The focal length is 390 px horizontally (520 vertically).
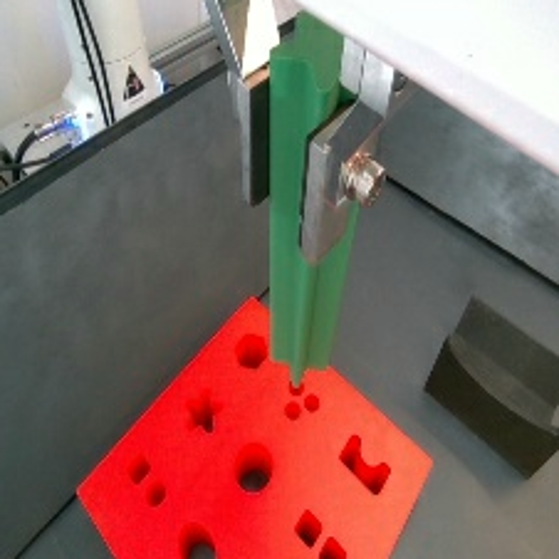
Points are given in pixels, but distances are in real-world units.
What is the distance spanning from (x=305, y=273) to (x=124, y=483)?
264 mm

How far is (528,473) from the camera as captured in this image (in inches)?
15.59

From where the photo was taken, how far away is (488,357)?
466 millimetres

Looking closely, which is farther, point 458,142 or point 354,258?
point 458,142

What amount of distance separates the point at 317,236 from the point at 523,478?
394 millimetres

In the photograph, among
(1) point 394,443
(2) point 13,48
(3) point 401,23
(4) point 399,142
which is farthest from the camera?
(2) point 13,48

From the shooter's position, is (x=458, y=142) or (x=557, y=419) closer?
(x=557, y=419)

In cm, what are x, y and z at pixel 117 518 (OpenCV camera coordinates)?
(-13.9, 15.4, 32.2)

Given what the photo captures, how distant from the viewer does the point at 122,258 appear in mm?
410

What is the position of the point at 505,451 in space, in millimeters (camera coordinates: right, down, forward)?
(235, 134, 404)

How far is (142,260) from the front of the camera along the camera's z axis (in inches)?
16.61

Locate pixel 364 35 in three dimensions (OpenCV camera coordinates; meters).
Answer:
(0.018, -0.039, 0.083)

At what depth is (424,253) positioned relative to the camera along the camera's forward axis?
1.850 ft

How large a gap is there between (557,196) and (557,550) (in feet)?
1.120

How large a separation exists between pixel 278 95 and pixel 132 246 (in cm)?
32.9

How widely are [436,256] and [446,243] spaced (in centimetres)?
2.8

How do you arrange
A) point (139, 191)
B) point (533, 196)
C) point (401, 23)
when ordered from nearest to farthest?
point (401, 23) → point (139, 191) → point (533, 196)

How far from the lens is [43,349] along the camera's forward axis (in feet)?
1.195

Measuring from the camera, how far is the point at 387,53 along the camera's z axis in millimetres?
81

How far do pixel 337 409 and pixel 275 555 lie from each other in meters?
0.117

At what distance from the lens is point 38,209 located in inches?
14.46

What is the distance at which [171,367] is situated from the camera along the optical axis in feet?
1.433

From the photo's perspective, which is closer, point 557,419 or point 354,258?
point 557,419
